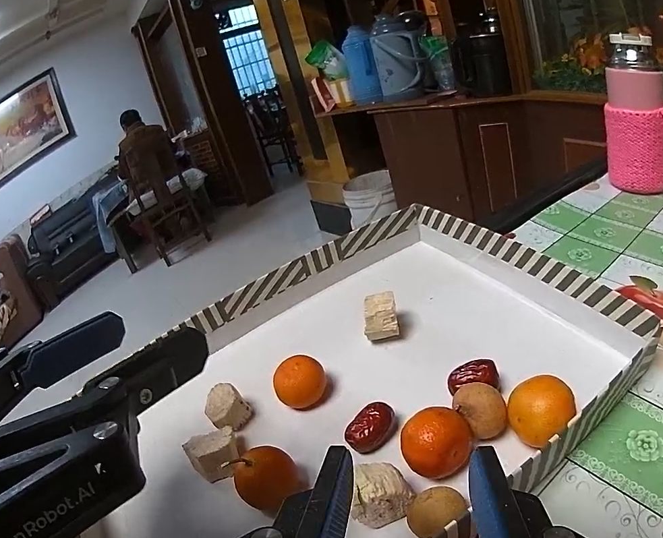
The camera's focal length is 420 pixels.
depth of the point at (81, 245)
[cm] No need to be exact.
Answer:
381
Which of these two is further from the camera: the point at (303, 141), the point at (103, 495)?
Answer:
point at (303, 141)
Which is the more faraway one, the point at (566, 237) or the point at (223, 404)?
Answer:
point at (566, 237)
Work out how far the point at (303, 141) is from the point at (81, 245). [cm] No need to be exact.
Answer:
288
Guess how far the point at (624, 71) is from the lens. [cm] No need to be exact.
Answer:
33
